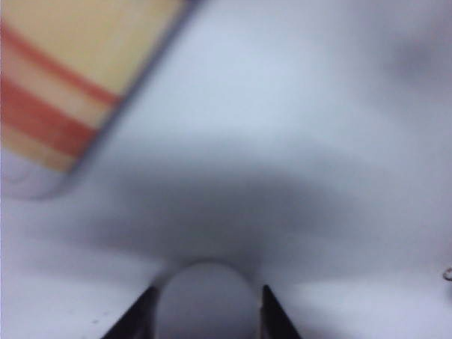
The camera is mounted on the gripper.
Fingertips to the pale cork located at (206, 297): how far (centimeters)? Leave out the unit.
=> 0.8
